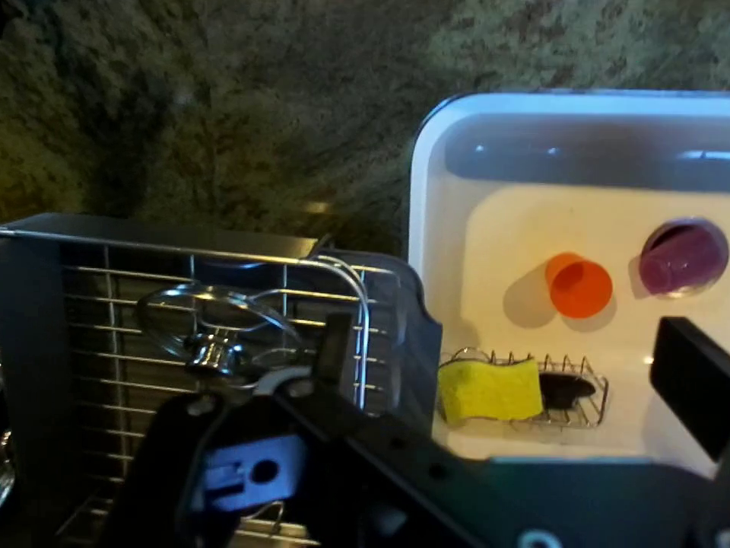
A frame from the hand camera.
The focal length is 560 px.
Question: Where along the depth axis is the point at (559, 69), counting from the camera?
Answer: 49.0cm

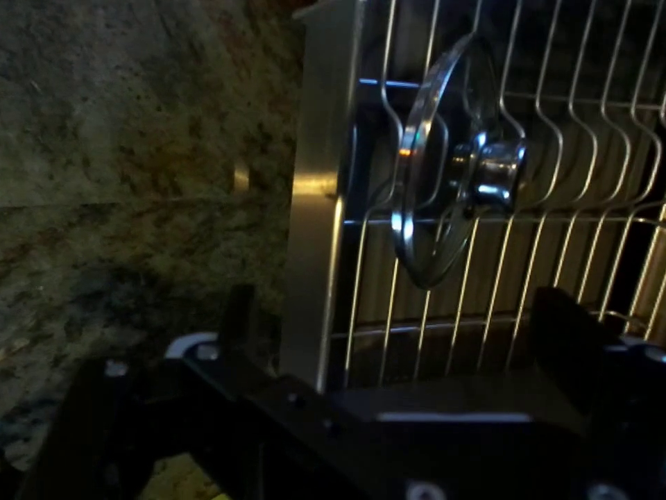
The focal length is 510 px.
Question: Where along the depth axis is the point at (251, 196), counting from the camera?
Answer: 36.3cm

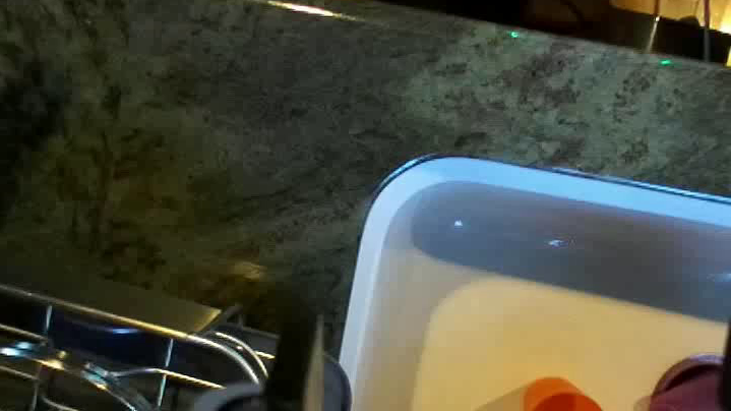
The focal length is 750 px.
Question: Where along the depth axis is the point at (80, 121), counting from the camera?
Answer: 56.7cm

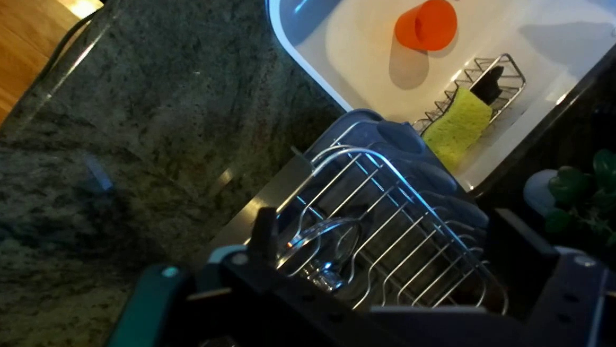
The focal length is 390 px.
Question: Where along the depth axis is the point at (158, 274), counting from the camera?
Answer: 10.5cm

